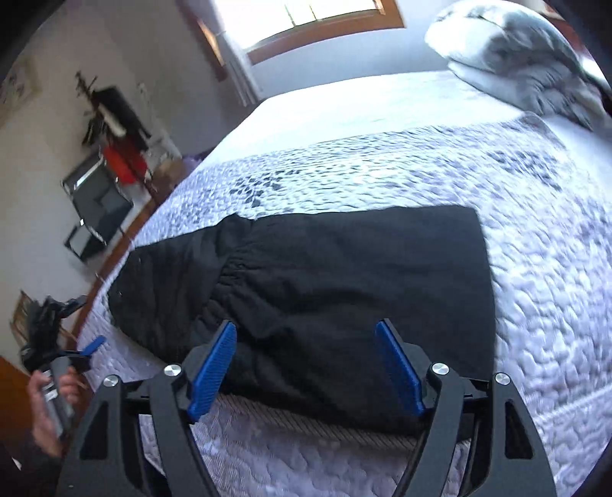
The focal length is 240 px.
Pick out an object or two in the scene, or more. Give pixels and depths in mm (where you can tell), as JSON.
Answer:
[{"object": "gathered waistband", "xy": [229, 279], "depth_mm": 237}, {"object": "grey pillow", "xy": [528, 65]}, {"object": "quilted mattress", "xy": [535, 248]}, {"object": "black chair", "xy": [99, 206]}, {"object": "wood-framed window", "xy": [321, 23]}]

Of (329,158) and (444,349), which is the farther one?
(329,158)

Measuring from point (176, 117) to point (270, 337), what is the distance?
8.605ft

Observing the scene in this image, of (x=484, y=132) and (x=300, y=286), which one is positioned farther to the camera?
(x=484, y=132)

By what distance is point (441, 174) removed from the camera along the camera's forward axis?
0.329 metres

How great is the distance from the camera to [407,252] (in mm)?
182

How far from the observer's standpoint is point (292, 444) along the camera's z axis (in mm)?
170

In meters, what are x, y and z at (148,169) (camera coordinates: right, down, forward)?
(-1.422, -0.822, 1.645)

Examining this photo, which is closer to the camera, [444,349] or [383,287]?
[444,349]

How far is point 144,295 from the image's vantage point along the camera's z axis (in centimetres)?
31.2

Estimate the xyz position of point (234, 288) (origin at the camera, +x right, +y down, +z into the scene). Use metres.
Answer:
(-0.072, 0.028, 0.227)

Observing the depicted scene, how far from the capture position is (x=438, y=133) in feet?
1.395

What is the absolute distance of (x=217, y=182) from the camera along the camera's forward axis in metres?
0.605

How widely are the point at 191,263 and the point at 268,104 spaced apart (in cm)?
122.2

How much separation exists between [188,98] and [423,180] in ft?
7.858

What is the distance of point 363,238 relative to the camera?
20.7 cm

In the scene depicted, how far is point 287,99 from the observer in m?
1.064

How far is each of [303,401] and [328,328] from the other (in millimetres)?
59
